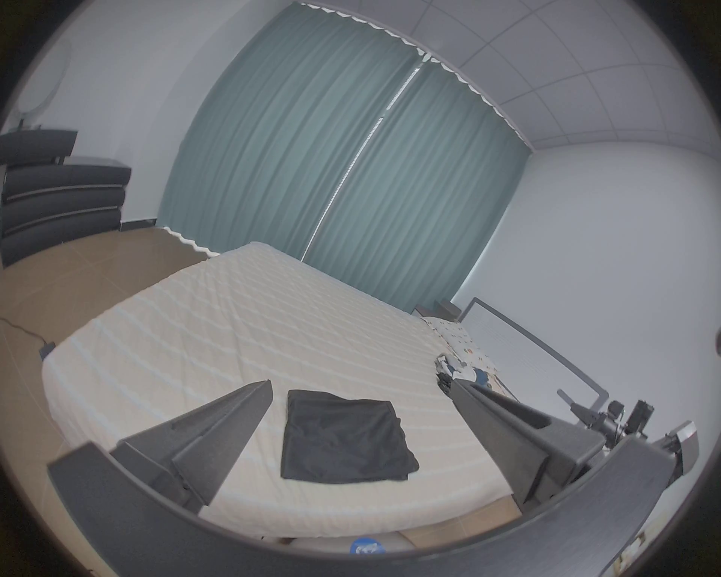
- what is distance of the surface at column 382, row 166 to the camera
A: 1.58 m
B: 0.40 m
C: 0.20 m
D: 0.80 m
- A
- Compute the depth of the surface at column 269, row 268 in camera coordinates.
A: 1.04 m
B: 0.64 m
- A
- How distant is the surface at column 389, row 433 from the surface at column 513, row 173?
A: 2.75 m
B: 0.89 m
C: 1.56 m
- A
